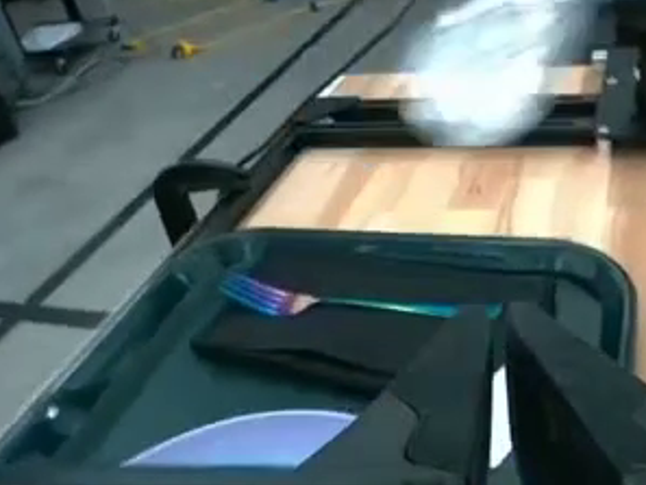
### Which is closer to where the photo was taken from, the iridescent utensil at pixel (x=266, y=299) or pixel (x=68, y=222)?
the iridescent utensil at pixel (x=266, y=299)

### How far from the camera would you say pixel (x=636, y=212) is?
51.9 centimeters

### Give me the range from the camera to pixel (x=9, y=203).
286.4 centimeters

### What depth would a depth sensor at the camera report for pixel (x=590, y=381)?
7.4 centimeters

### How much more distant than pixel (x=203, y=177) is pixel (x=35, y=190)?
226.7 centimeters

